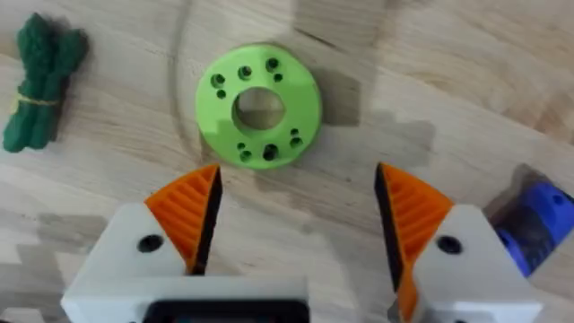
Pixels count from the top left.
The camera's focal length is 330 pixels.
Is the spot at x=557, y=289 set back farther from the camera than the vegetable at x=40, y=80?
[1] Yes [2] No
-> [1] Yes
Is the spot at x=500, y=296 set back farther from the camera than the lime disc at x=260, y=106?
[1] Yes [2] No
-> [2] No
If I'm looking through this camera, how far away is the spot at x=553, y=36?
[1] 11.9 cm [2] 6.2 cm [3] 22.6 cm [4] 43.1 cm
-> [3] 22.6 cm
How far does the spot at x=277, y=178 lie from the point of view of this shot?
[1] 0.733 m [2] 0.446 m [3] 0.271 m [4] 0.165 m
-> [3] 0.271 m
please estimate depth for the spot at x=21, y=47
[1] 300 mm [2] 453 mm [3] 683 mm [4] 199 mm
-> [4] 199 mm
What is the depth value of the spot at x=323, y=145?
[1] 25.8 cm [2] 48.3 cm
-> [1] 25.8 cm
